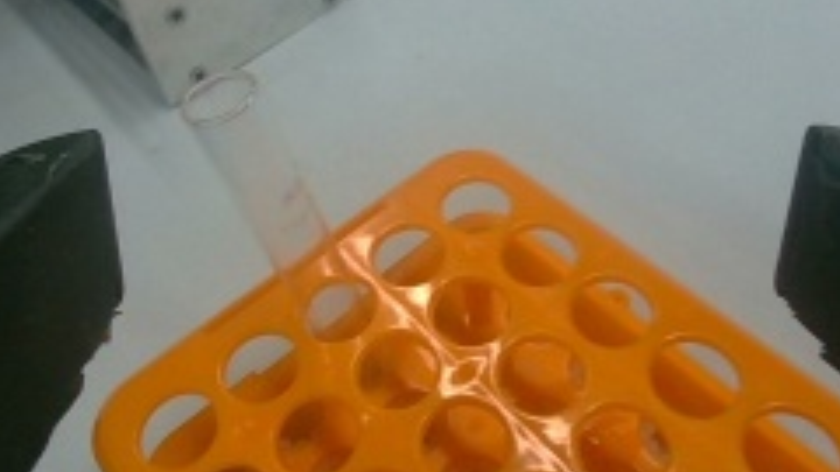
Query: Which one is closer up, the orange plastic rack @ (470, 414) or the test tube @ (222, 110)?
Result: the test tube
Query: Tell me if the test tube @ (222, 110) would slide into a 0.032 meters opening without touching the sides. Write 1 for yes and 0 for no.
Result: 1
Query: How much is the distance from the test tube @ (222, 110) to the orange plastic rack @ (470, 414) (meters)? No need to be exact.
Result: roughly 0.08 meters
